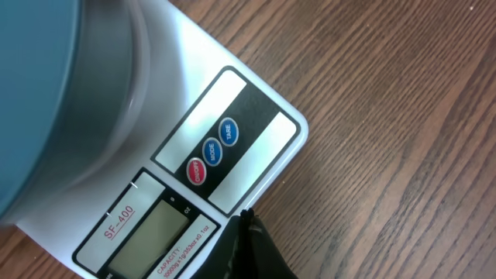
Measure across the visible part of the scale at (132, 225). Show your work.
True span ≈ 15.1 cm
Edge pixels: (60, 260), (231, 53)
Span in the image = √((231 − 60)² + (260 − 53)²) = 268 px
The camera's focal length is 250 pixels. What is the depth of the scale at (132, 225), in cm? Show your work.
Distance from the camera = focal length × true span ÷ span in the image = 250 × 15.1 ÷ 268 = 14.1 cm
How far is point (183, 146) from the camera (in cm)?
13.9
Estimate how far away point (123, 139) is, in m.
0.13
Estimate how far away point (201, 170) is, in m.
0.14
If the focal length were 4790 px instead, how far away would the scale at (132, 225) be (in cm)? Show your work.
Distance from the camera = focal length × true span ÷ span in the image = 4790 × 15.1 ÷ 268 = 269.9 cm
